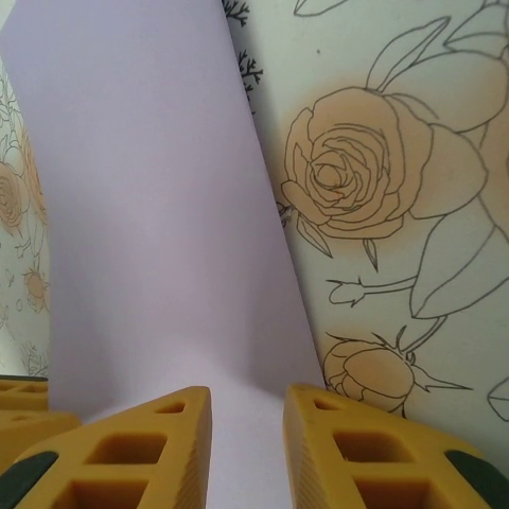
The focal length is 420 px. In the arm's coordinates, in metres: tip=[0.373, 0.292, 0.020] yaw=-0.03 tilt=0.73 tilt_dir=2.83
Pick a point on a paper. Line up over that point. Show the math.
Paper: at (175, 292)
Where the gripper would land: (265, 395)
Gap right in the picture ≈ -0.029 m
Gap up in the picture ≈ 0.019 m
Picture right, in the arm's axes = (cos(yaw), sin(yaw)) = (cos(-0.03), sin(-0.03)) = (1.000, -0.030)
Picture up, in the arm's axes = (-sin(yaw), cos(yaw)) = (0.030, 1.000)
Move = gap right · picture right + gap up · picture up = -0.029 · (1.000, -0.030) + 0.019 · (0.030, 1.000) = (-0.028, 0.020) m
Target = tip + move = (0.373, 0.292) + (-0.028, 0.020) = (0.345, 0.312) m
Distance to move = √((-0.028)² + 0.020²) = 0.034 m
Already lined up (within 0.02 m)? 0.034 ≥ 0.02, so no
